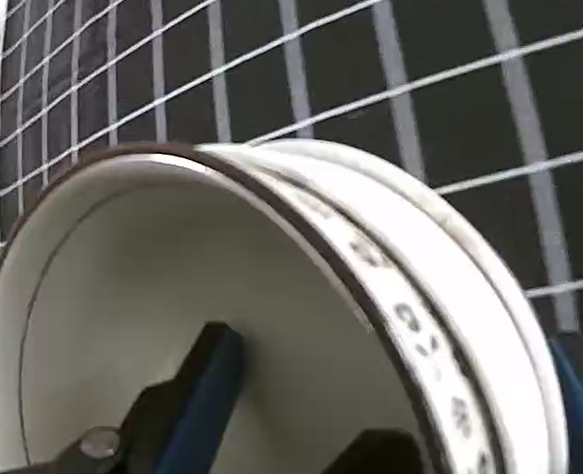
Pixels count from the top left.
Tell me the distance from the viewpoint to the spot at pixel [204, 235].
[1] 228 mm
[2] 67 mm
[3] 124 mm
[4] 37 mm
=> [3]
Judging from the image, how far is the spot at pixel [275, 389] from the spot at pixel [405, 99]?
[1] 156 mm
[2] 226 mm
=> [1]
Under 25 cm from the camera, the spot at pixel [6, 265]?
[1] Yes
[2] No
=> [1]
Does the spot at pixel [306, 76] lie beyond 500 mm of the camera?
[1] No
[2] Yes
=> [1]
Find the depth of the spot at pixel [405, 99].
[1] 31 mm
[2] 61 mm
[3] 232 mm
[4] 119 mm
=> [3]
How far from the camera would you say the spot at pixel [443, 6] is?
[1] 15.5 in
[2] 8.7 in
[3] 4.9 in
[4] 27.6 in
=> [2]
